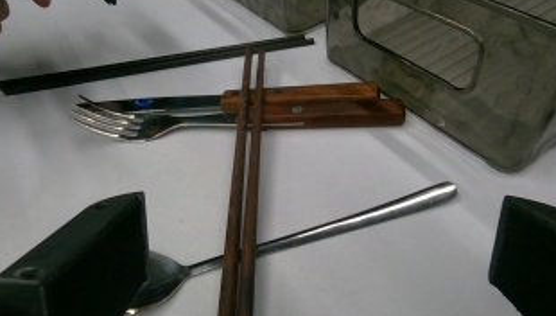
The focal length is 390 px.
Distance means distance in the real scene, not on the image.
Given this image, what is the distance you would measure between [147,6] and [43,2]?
13.3 centimetres

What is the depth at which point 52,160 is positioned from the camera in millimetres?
243

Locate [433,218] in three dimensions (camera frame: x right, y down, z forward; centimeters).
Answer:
(7.3, 2.8, 18.0)

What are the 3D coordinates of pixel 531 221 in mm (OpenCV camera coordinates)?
(53, 13, 80)

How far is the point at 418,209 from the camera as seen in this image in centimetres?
18.4

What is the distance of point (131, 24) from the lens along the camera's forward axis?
0.36 metres

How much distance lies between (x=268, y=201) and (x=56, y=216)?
4.59 inches

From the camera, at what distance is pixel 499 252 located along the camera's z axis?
0.09m

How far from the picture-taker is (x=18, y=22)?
0.39 meters

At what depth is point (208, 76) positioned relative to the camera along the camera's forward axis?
0.937 feet

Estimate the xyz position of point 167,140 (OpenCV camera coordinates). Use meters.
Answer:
(-0.068, -0.010, 0.242)

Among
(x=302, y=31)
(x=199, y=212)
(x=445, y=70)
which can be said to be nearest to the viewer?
(x=199, y=212)

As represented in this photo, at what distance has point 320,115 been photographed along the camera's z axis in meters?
0.23

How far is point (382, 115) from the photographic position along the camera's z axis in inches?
8.72

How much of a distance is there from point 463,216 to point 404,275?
1.69 inches

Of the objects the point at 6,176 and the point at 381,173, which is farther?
the point at 6,176

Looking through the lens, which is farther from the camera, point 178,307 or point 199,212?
point 199,212

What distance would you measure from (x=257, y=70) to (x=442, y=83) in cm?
11.8

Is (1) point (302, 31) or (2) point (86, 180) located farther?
(1) point (302, 31)

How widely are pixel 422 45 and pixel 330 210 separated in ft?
0.50

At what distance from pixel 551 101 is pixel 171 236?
0.18 metres

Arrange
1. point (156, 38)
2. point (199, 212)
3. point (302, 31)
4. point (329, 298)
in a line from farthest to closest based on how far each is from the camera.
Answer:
1. point (156, 38)
2. point (302, 31)
3. point (199, 212)
4. point (329, 298)

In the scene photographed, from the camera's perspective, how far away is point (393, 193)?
7.60 inches
